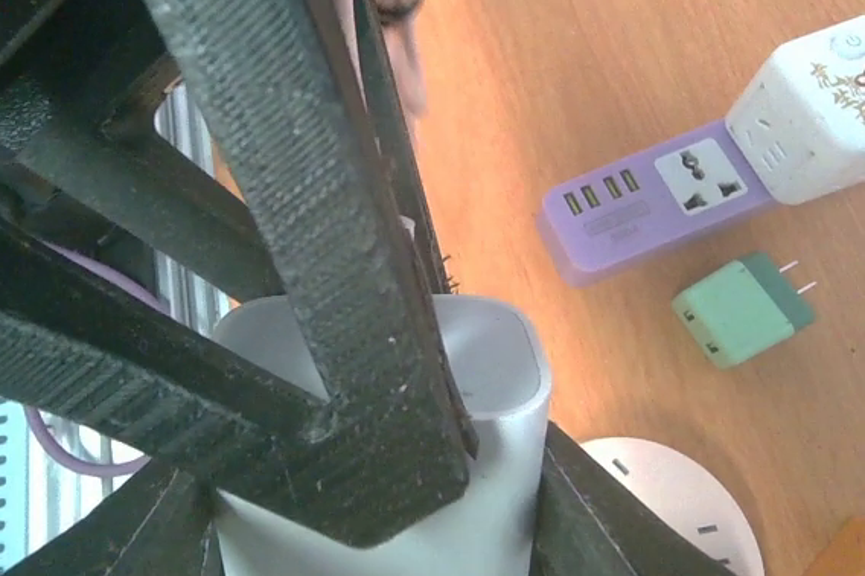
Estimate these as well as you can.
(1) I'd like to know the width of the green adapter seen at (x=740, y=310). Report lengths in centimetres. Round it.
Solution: 5 centimetres
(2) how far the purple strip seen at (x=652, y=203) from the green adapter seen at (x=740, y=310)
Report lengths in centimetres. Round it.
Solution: 6 centimetres
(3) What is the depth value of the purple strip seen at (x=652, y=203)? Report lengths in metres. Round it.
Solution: 0.30 metres
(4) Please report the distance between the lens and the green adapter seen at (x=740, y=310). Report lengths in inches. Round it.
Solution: 11 inches
